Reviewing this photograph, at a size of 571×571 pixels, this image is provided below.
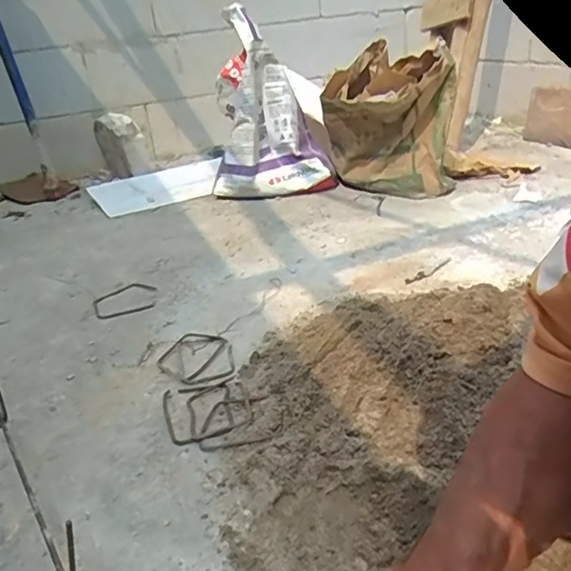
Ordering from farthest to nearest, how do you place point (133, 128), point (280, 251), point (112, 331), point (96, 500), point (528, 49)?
point (528, 49)
point (133, 128)
point (280, 251)
point (112, 331)
point (96, 500)

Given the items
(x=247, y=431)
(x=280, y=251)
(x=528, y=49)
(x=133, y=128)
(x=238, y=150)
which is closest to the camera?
(x=247, y=431)

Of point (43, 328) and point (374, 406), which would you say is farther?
point (43, 328)

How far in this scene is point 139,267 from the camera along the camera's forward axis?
1.119 metres

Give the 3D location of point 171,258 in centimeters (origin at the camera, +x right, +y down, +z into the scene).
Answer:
(-23.8, -5.7, 113.6)

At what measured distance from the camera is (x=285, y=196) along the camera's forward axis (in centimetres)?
144.8

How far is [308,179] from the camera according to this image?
1436 millimetres

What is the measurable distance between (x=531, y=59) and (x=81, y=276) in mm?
1683

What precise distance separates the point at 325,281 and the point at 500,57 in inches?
57.74

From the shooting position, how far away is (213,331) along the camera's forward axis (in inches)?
33.47

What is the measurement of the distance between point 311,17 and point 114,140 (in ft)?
2.904

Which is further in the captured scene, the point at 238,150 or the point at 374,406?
the point at 238,150

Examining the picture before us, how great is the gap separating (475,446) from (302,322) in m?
0.538

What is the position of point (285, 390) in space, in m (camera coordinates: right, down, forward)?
(-0.001, 0.126, 0.650)

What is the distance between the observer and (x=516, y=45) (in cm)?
193.4

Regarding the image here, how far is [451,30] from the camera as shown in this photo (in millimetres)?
1510

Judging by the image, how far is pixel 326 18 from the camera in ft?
6.849

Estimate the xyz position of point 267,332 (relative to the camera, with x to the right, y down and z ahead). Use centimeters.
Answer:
(-2.8, 7.2, 83.8)

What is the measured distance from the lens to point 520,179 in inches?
55.30

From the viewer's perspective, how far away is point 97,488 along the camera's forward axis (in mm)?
584

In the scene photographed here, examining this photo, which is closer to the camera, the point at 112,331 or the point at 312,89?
the point at 112,331

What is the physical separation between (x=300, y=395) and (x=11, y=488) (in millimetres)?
336

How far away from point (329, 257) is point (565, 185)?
690 mm
